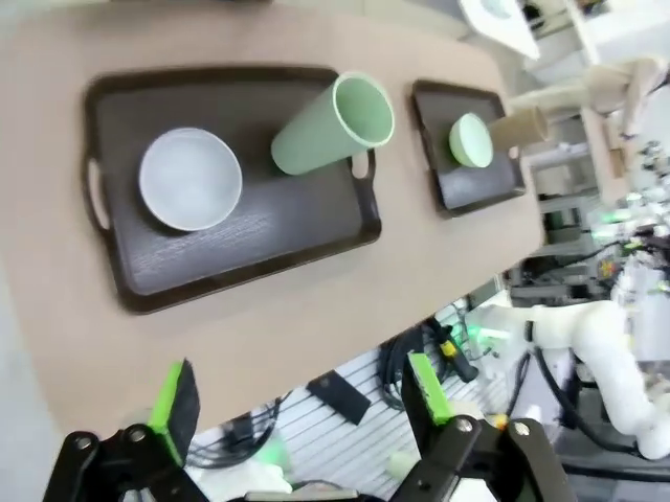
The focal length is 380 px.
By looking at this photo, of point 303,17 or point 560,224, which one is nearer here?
point 303,17

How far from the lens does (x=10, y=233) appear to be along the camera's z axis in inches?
12.27

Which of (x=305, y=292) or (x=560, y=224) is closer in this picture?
(x=305, y=292)

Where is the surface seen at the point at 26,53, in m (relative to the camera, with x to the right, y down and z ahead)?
(-0.378, -0.258, 0.317)

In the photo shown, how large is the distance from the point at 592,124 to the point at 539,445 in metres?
2.415

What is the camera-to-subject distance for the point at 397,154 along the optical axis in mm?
659

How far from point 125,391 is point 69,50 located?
1.401 ft

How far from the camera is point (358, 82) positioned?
0.403 metres

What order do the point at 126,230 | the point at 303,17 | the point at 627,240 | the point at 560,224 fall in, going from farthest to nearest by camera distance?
1. the point at 560,224
2. the point at 627,240
3. the point at 303,17
4. the point at 126,230

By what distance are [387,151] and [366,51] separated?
0.206 metres

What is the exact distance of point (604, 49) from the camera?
8.295 feet

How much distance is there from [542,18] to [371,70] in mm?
3321

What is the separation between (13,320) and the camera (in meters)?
0.305

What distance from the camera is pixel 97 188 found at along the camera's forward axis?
1.219ft

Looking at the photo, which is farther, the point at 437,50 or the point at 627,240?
the point at 627,240

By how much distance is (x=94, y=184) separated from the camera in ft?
1.211

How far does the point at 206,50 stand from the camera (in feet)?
1.523

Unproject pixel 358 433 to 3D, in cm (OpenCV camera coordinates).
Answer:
(6.5, 36.2, 73.1)

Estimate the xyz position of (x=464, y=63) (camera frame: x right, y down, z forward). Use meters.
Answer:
(0.354, -0.506, 0.850)

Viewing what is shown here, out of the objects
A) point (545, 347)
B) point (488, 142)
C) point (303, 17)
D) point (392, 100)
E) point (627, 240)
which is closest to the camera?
point (303, 17)

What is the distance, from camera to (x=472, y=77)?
0.862 m

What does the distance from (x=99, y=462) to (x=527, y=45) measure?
1662 millimetres

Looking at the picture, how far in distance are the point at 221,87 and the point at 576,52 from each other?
364.2cm
